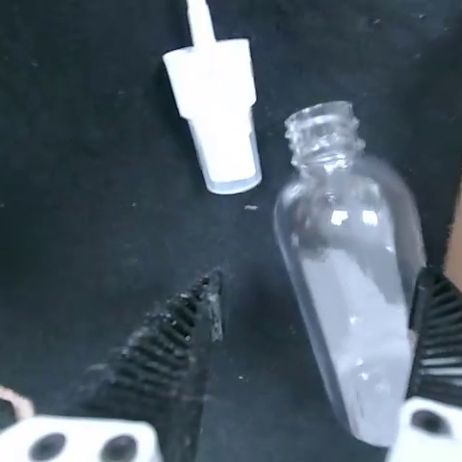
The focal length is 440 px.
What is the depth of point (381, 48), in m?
0.131
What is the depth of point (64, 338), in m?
0.166
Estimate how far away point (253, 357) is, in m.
0.176
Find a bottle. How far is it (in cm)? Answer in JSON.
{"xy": [346, 223], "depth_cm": 12.0}
